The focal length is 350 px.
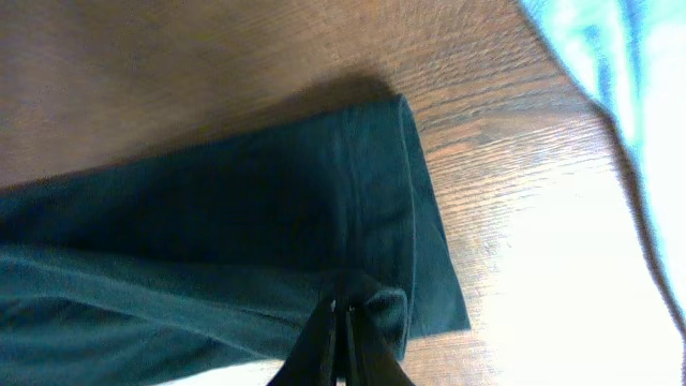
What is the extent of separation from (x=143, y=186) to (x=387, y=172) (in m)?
0.132

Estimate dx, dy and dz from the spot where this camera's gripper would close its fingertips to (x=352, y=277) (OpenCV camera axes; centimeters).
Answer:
(0.6, 0.7, 7.6)

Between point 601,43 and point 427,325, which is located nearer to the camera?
point 601,43

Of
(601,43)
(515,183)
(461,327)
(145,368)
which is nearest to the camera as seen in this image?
(601,43)

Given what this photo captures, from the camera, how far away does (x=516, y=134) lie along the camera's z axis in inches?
5.84

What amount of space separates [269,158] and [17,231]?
174mm

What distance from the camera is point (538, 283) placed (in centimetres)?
16.2

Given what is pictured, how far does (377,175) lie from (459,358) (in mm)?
106

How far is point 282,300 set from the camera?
0.179 m

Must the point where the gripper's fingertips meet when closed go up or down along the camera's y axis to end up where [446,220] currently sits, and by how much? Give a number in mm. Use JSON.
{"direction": "up", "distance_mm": 21}

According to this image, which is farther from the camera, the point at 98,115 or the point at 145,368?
the point at 145,368

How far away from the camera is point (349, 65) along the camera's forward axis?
15.5 cm

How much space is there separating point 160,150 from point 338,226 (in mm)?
103

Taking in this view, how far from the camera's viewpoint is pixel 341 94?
6.24 inches

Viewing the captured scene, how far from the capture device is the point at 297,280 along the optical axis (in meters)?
0.177

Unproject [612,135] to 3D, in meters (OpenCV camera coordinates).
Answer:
(0.112, -0.023, 0.141)

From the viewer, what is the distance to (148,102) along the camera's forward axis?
178mm

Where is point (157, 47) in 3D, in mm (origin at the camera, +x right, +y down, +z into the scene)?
(-90, -71, 170)

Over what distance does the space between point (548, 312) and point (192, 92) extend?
0.668 ft

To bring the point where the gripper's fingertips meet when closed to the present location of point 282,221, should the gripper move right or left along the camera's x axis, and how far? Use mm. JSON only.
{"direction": "left", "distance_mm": 29}

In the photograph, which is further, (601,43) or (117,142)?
(117,142)

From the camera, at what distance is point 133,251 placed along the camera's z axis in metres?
0.195

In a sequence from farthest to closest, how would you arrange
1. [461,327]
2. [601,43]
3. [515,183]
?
[461,327] > [515,183] > [601,43]

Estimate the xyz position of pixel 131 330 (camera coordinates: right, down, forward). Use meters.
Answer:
(-0.125, 0.084, 0.207)

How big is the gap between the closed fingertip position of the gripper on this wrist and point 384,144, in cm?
8.6

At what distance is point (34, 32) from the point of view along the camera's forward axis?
181mm

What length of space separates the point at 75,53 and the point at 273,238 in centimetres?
14.2
